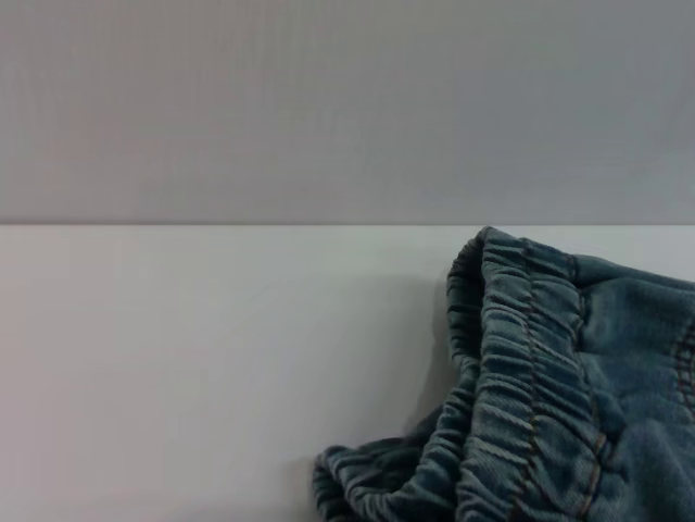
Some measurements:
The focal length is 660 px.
### In terms of distance from the camera, does the gathered waist @ (521, 371) exceed the spot at (591, 88)?
(A) No
(B) Yes
(A)

### Compute the norm of the vector from the spot at (591, 88) to the gathered waist @ (521, 371).
(A) 16.4cm
(B) 8.4cm
(A)

### Is the spot at (424, 90) farther from the camera than the spot at (599, 470)?
(A) Yes
(B) No
(A)

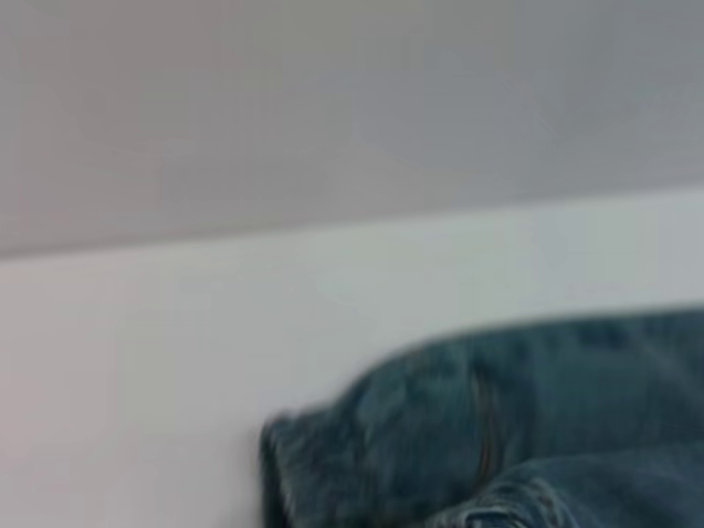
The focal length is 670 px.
### In terms of distance from the camera, does the spot at (529, 255) exceed the spot at (70, 421)?
(A) No
(B) Yes
(B)

### Compute the norm of the vector from the spot at (70, 421) to the spot at (113, 363).
(A) 8.0cm
(B) 1.8cm
(C) 3.8cm
(C)

### Is the spot at (302, 165) farther from the camera than the spot at (159, 21)?
(A) No
(B) Yes
(B)

